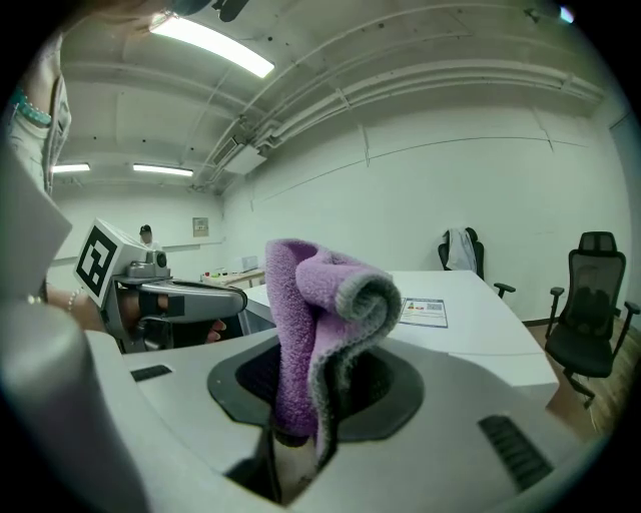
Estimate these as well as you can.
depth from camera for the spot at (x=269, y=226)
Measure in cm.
288.7

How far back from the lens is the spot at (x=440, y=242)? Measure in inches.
54.2

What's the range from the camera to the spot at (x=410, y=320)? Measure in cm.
13.0

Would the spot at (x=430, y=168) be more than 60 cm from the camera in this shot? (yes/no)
yes

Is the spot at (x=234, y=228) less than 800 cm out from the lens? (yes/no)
yes

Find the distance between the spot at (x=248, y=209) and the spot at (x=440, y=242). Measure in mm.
3673

